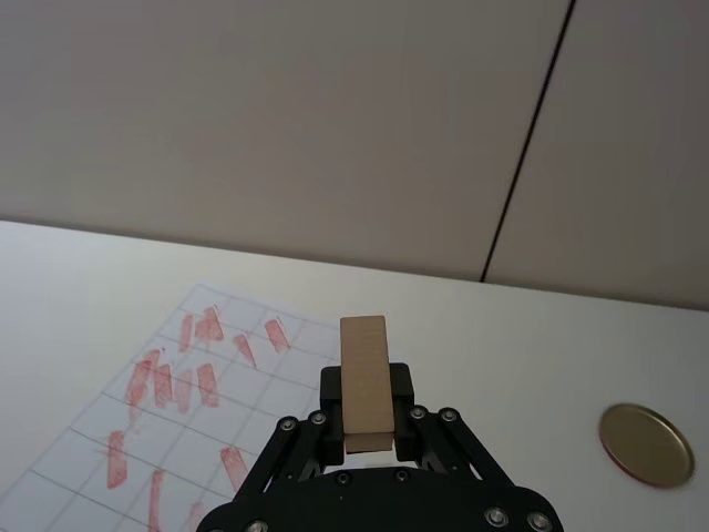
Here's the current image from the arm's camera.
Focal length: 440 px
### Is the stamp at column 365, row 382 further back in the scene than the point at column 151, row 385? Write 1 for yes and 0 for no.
0

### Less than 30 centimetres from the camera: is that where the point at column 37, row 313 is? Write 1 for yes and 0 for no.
0

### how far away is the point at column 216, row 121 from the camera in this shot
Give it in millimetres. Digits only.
402

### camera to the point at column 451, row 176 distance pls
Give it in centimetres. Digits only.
40.7

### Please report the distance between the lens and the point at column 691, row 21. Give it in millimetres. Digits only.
317

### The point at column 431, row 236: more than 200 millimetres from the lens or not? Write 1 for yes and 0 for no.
1

